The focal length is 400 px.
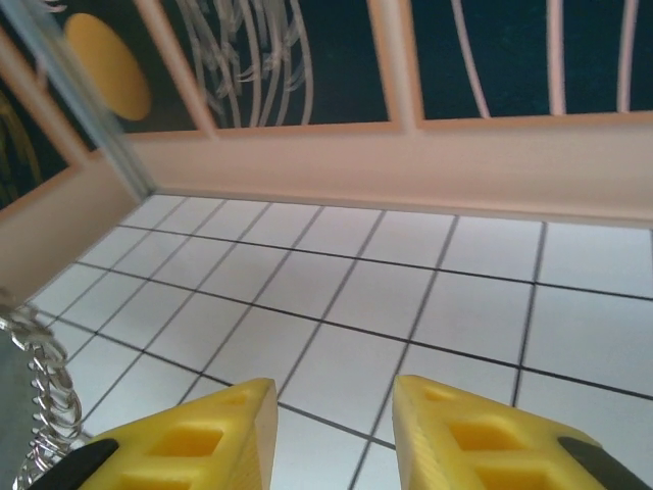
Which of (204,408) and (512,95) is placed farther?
(512,95)

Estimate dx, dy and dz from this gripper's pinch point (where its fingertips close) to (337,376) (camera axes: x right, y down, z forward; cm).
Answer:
(0.9, 8.7, 29.4)

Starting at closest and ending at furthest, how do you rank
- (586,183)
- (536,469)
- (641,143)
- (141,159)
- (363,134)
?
1. (536,469)
2. (641,143)
3. (586,183)
4. (363,134)
5. (141,159)

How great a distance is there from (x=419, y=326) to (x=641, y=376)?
0.180 metres

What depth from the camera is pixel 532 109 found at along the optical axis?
426 mm

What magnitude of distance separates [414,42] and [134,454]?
471mm

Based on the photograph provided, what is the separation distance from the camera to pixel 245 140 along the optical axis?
65.2cm

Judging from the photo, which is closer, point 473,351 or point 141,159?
point 473,351

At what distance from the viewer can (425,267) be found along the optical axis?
1.517ft

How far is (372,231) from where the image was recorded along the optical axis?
537 millimetres

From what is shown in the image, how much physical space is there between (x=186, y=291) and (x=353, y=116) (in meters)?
0.325

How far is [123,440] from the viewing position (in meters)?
0.065

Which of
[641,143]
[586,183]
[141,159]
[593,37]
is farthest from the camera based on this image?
[141,159]

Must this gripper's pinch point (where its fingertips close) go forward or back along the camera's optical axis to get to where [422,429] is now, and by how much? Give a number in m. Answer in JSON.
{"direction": "back", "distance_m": 0.027}

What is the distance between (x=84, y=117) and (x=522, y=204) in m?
0.769

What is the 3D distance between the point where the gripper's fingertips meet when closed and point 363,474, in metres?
0.264

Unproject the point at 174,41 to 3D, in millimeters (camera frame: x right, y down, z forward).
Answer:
(-221, -304, 584)

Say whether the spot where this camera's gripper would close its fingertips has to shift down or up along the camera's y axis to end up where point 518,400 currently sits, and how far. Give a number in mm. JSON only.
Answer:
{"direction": "down", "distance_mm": 88}

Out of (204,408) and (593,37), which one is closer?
(204,408)

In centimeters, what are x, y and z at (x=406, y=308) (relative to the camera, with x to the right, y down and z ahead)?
(8.5, 6.3, 42.5)

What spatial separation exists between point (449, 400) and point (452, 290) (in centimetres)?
36.9

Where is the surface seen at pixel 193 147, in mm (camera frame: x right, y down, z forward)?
(-240, -184, 725)

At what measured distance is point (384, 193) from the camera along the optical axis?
593 mm

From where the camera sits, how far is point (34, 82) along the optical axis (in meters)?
0.687

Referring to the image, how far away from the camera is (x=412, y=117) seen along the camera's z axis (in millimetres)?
495

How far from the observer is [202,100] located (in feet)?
2.093

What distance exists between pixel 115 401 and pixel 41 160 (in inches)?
19.88
